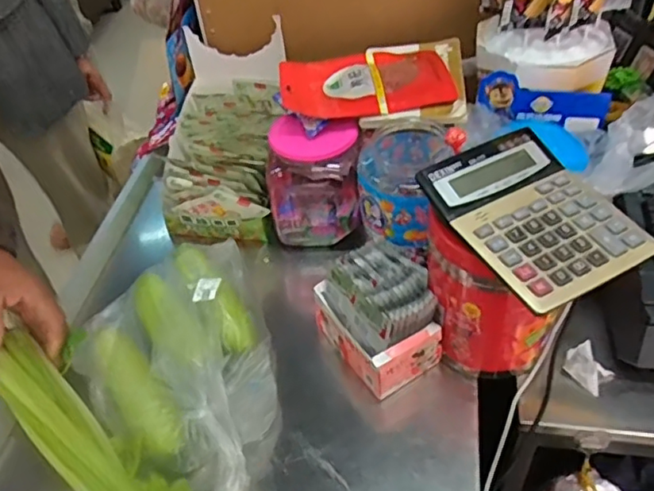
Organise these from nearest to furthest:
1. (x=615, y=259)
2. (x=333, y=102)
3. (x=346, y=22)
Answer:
1. (x=615, y=259)
2. (x=333, y=102)
3. (x=346, y=22)

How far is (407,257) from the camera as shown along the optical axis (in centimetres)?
69.8

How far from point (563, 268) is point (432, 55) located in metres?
0.455

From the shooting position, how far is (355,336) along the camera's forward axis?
0.689 meters

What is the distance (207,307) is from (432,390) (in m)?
0.283

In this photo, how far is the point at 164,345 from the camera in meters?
0.685

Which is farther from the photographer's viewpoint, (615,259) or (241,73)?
(241,73)

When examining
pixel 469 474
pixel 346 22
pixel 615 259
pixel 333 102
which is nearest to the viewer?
pixel 615 259

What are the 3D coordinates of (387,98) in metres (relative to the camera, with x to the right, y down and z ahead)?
(0.080, -0.194, 0.794)

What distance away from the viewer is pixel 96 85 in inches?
52.69

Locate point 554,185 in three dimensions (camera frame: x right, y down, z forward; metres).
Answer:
(0.223, -0.059, 0.593)

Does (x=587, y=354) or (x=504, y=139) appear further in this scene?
(x=587, y=354)

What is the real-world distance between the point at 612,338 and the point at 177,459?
508 millimetres

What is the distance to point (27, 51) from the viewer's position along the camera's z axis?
3.716 ft

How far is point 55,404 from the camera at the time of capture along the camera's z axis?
0.621m

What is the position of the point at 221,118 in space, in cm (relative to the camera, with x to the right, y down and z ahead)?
(-16.3, -19.5, 93.2)

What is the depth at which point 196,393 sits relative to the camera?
0.632 m

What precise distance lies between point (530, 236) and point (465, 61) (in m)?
0.414

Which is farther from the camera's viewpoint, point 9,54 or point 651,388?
point 9,54

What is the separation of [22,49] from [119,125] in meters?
0.278

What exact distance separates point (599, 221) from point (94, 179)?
1172 mm

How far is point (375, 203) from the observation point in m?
0.706

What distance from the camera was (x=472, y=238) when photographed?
0.560m
